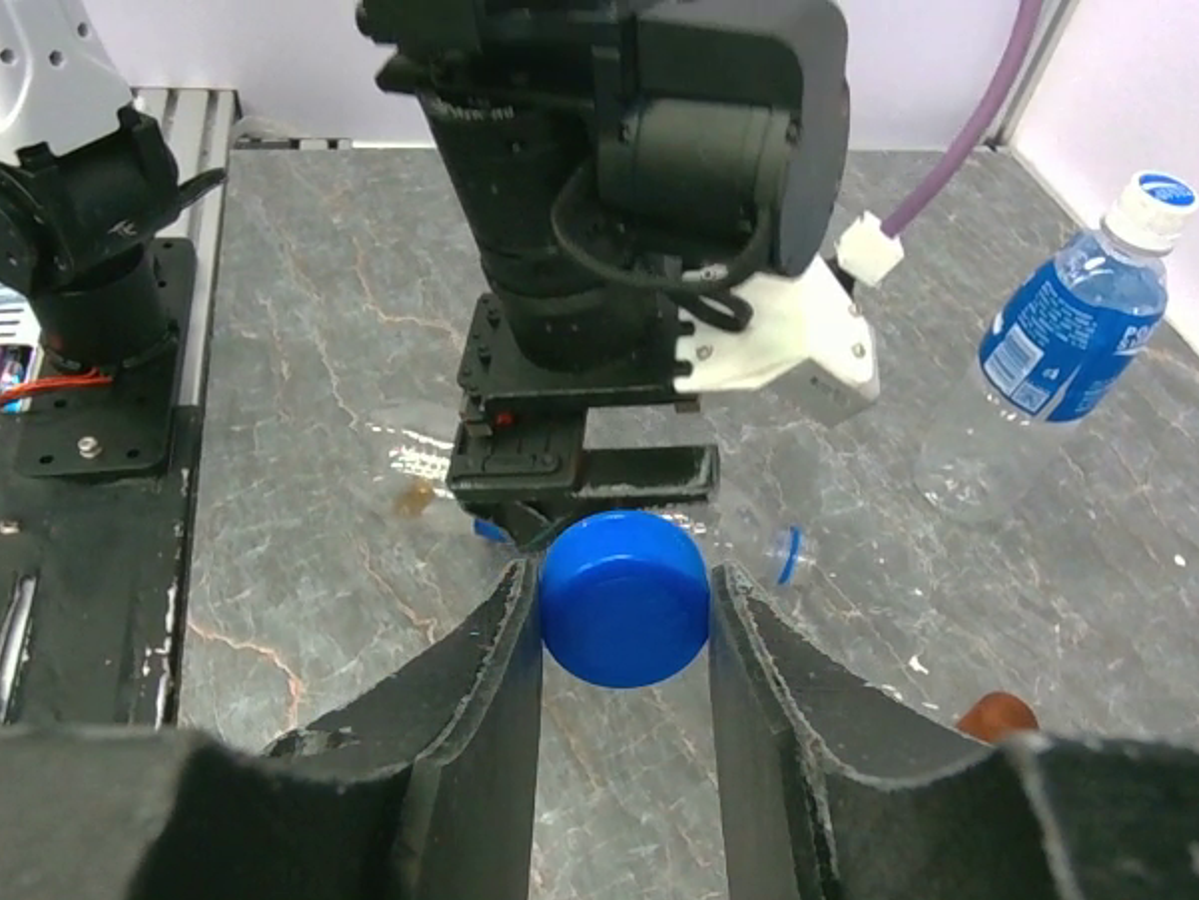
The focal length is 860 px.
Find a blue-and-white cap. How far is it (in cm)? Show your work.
Location: (1156, 204)
Edge pixels: (1131, 244), (1172, 176)
Span in pixels = sqrt((1172 - 1131)^2 + (244 - 176)^2) = 79 px
True span: about 3.2 cm
Depth = focal length * true span / span in pixels = 860 * 3.2 / 79 = 34.8 cm
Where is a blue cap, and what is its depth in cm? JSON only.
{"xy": [627, 597], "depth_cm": 12.3}
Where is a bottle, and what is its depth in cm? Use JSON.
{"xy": [1080, 318], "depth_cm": 39.0}
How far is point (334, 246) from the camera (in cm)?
59.0
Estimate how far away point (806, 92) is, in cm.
20.8
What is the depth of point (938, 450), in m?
0.498
